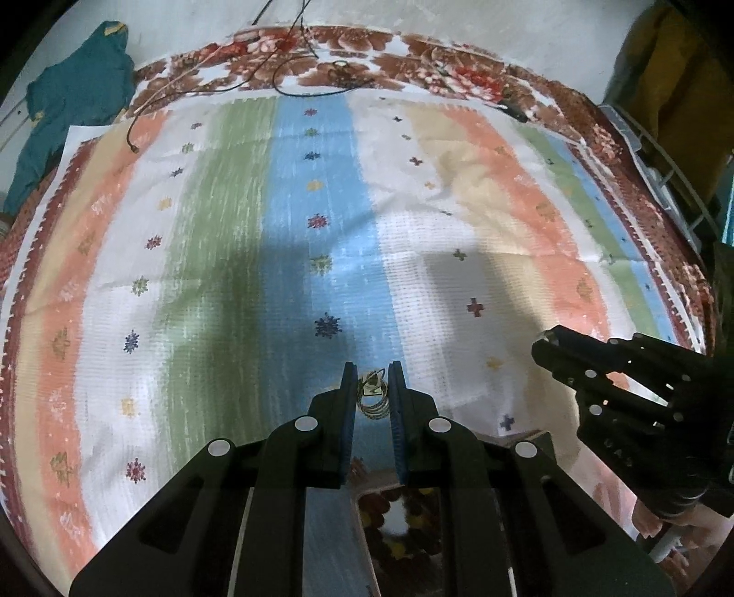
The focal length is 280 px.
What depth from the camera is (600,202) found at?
445mm

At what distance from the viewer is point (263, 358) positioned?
209 mm

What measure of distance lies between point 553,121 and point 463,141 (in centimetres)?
49.5

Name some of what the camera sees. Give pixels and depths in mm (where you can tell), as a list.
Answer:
- striped cloth (230, 257): 242 mm
- pale stone (371, 389): 122 mm
- teal garment (69, 106)
- wire rack (661, 166)

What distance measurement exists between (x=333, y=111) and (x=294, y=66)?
10.11 inches

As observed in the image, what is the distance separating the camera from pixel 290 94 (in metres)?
0.40

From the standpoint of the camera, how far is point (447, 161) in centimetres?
36.0

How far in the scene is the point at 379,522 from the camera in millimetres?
160

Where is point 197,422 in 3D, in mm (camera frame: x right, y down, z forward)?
(-134, 91, 172)

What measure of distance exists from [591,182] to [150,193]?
86.0 cm

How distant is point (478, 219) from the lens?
1.016ft

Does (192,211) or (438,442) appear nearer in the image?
(438,442)

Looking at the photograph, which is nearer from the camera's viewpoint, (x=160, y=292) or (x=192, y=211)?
(x=160, y=292)

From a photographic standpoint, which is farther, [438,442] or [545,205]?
[545,205]

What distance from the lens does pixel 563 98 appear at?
1.954 feet

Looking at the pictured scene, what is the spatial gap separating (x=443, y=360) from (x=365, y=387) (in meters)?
0.13

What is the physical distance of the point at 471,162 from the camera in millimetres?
371

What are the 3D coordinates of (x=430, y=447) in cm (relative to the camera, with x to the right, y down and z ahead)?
(1.7, 4.1, 7.1)
